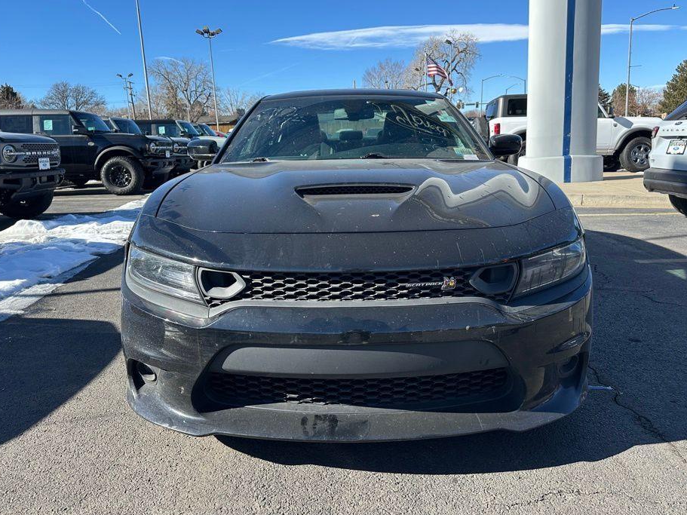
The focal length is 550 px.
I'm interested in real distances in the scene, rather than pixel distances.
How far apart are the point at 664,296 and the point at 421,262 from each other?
3.14 metres

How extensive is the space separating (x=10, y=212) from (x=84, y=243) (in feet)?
10.8

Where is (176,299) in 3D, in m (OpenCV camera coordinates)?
(-0.58, 0.15, 1.90)

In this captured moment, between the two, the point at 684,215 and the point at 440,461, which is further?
the point at 684,215

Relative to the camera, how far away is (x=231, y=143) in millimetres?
3376

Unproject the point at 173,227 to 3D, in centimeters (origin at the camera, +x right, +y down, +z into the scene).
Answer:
(-63, -11, 205)

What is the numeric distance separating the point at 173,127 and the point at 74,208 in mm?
10466

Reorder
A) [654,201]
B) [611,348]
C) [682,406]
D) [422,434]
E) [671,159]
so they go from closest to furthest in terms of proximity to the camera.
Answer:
[422,434], [682,406], [611,348], [671,159], [654,201]

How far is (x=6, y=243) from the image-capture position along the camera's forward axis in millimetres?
6343

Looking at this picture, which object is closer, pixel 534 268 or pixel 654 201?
pixel 534 268

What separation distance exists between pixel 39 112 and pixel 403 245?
41.1 ft

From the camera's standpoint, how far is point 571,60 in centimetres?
1059

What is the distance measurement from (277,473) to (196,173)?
4.94 feet

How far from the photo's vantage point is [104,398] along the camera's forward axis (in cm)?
266

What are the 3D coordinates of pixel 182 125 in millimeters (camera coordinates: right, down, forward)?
(-6048, -4971, 20584)

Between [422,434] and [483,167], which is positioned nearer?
[422,434]

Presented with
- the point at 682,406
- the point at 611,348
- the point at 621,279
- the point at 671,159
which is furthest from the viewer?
the point at 671,159

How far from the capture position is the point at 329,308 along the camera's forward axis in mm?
1767

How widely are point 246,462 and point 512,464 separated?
1.01 m

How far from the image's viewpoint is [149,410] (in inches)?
77.5

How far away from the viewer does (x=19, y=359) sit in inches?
124

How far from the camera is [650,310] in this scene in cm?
377

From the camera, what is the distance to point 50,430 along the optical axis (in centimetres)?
238
